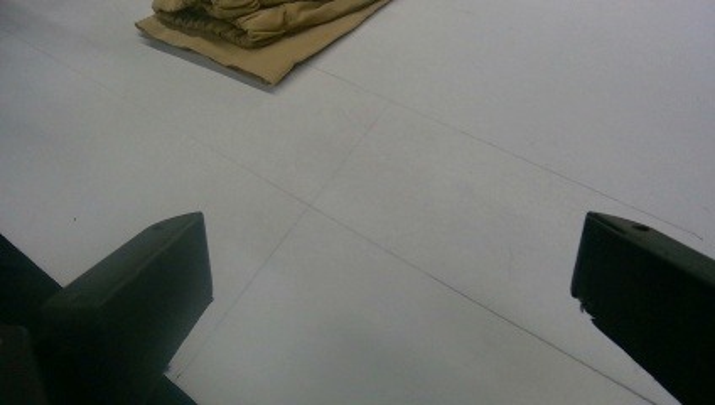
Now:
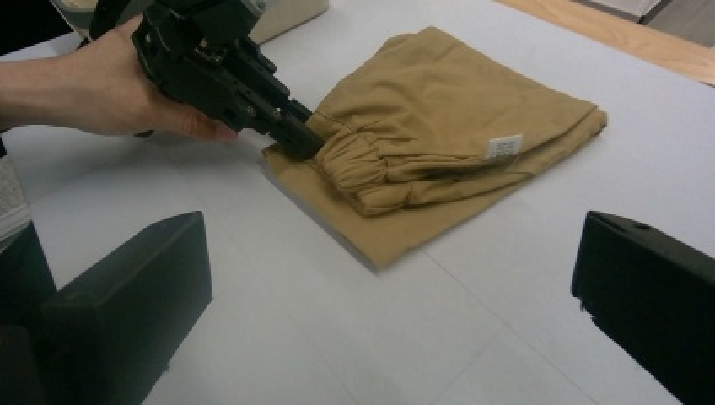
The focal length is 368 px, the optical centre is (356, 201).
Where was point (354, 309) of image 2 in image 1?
[257, 122]
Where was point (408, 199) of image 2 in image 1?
[286, 21]
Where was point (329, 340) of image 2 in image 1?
[239, 149]
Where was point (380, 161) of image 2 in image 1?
out of view
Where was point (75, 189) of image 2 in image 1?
out of view
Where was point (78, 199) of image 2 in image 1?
out of view
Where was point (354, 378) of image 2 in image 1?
[268, 170]
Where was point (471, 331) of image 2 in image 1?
[362, 113]
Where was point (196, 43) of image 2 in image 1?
out of view
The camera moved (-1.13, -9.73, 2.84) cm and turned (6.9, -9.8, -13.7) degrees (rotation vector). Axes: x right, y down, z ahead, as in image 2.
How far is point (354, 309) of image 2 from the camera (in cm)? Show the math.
Match in image 1: (257, 122)
Lens distortion: small
Corrected for the turn = (257, 122) rotated by (-6.9, 9.8, 13.7) degrees = (338, 156)
Disparity in y = 156 - 309 = -153 px
Pixels from centre = 156 - 201 = -45 px
Depth = (focal length * move down - pixels from centre * move ahead) / disparity = (368 * (-9.73) - (-45) * 2.84) / (-153) = (-3580.64 - (-127.8)) / (-153) = -3452.84 / (-153) = 22.6 cm
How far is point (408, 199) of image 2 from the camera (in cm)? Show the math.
Match in image 1: (286, 21)
Lens distortion: small
Corrected for the turn = (286, 21) rotated by (-6.9, 9.8, 13.7) degrees = (388, 71)
Disparity in y = 71 - 199 = -128 px
Pixels from centre = 71 - 201 = -130 px
Depth = (focal length * move down - pixels from centre * move ahead) / disparity = (368 * (-9.73) - (-130) * 2.84) / (-128) = (-3580.64 - (-369.2)) / (-128) = -3211.44 / (-128) = 25.1 cm
